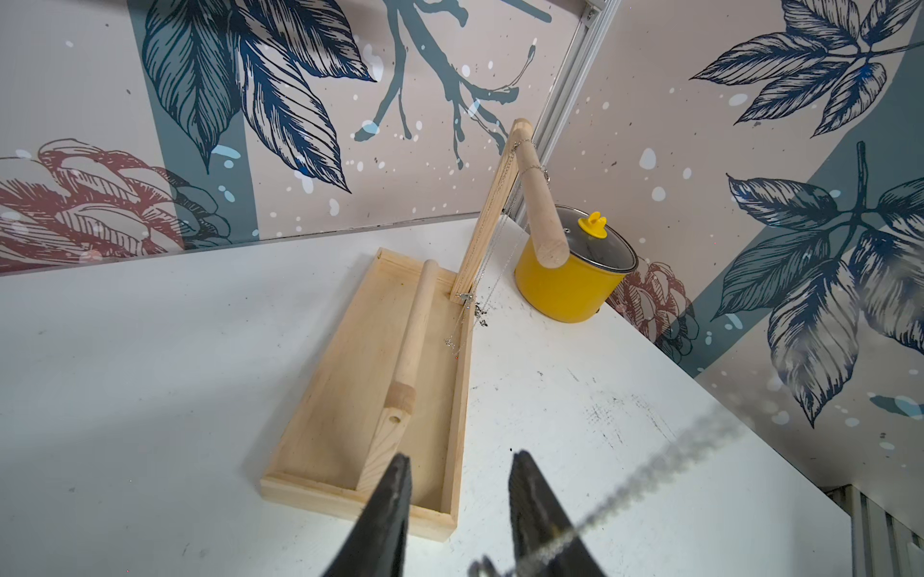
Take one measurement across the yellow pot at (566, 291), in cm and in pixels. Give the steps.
True size: about 16.3 cm
Edges: (534, 306), (606, 226)
Size in pixels = sqrt((606 - 534)^2 + (306 - 226)^2) = 108 px
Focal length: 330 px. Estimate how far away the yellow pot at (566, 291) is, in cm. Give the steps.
Depth = focal length * true size / size in pixels = 330 * 16.3 / 108 = 49.8 cm
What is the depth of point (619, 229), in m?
0.649
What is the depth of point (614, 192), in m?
0.640
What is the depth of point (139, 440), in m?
0.257
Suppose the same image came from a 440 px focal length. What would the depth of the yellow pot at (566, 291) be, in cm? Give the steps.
Depth = focal length * true size / size in pixels = 440 * 16.3 / 108 = 66.4 cm
